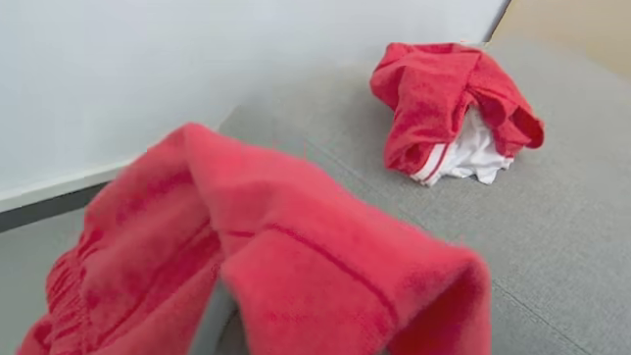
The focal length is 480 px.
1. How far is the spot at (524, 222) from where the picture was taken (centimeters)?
46.2
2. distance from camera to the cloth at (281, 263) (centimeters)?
7.5
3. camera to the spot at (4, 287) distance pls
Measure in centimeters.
58.3
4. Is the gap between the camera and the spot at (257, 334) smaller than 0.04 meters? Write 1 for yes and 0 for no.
0
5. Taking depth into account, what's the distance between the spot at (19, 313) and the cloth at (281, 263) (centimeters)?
63.1
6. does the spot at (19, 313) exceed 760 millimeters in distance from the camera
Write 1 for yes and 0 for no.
0
